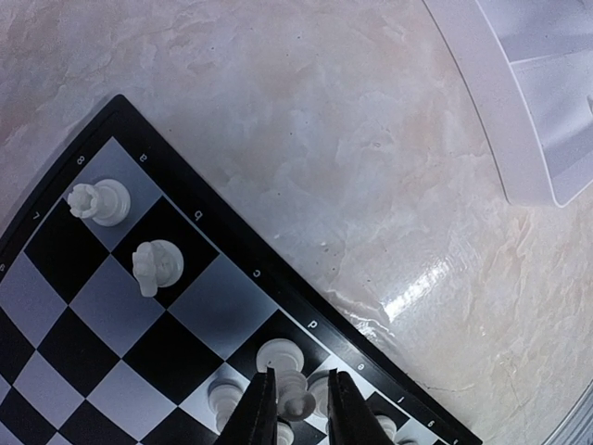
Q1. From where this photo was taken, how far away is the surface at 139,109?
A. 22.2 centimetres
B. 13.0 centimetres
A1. B.

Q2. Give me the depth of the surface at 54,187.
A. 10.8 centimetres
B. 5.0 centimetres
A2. A.

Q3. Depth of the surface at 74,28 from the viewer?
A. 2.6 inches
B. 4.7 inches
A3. B.

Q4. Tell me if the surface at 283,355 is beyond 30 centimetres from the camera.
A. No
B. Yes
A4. A.

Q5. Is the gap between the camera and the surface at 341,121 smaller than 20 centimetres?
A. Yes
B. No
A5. A.

